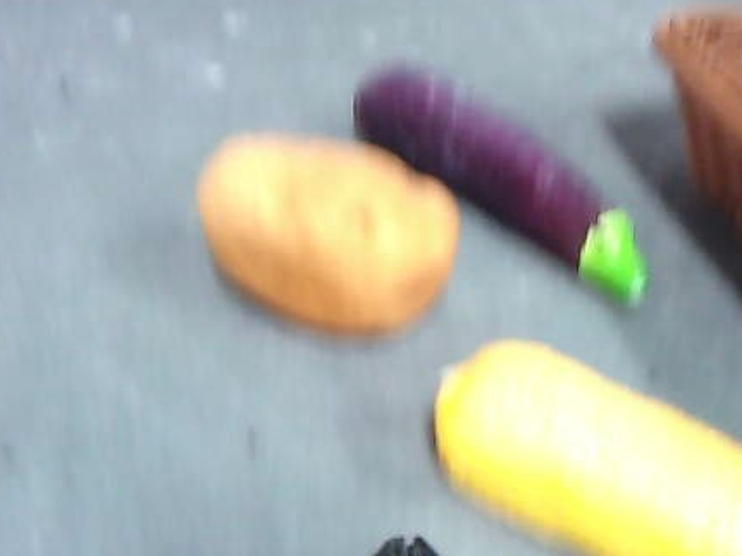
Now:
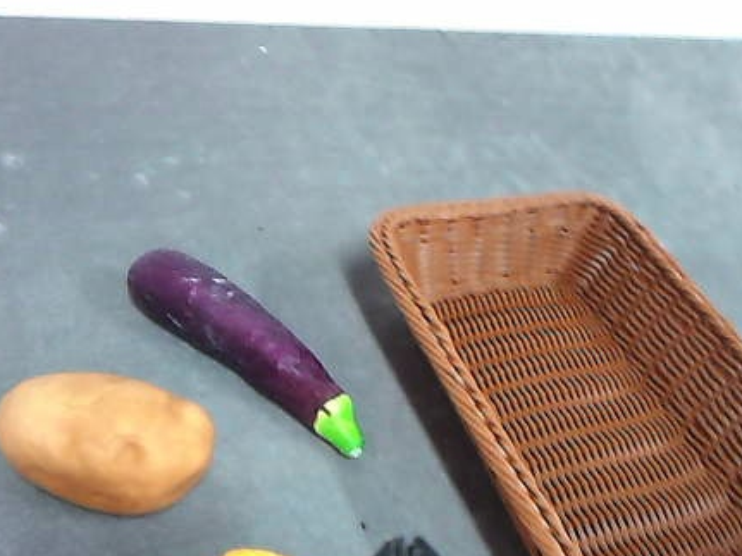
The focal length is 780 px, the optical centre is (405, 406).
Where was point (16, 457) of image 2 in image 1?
[222, 233]
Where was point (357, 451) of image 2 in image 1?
[638, 290]
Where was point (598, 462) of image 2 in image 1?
out of view
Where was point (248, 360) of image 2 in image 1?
[495, 179]
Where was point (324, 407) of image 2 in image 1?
[597, 226]
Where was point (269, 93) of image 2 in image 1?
out of view
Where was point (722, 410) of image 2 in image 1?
out of view
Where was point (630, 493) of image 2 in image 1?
out of view
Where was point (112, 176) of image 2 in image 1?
[337, 33]
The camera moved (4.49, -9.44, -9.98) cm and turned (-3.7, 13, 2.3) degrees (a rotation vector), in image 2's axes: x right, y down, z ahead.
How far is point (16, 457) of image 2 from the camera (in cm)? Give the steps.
In image 1: (222, 233)
Lens distortion: small
Corrected for the turn = (222, 233) rotated by (3.7, -13, -2.3) degrees = (7, 174)
Parallax in y = 174 - 457 = -283 px
Pixels from centre = 174 - 406 = -232 px
Depth = (focal length · move down - pixels from centre · move ahead) / parallax = (780 · (-9.44) - (-232) · (-9.98)) / (-283) = (-7363.2 - 2315.36) / (-283) = -9678.56 / (-283) = 34.2 cm
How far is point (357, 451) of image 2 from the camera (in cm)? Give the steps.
In image 1: (638, 290)
Lens distortion: small
Corrected for the turn = (638, 290) rotated by (3.7, -13, -2.3) degrees = (450, 238)
Parallax in y = 238 - 451 = -213 px
Pixels from centre = 238 - 406 = -168 px
Depth = (focal length · move down - pixels from centre · move ahead) / parallax = (780 · (-9.44) - (-168) · (-9.98)) / (-213) = (-7363.2 - 1676.64) / (-213) = -9039.84 / (-213) = 42.4 cm
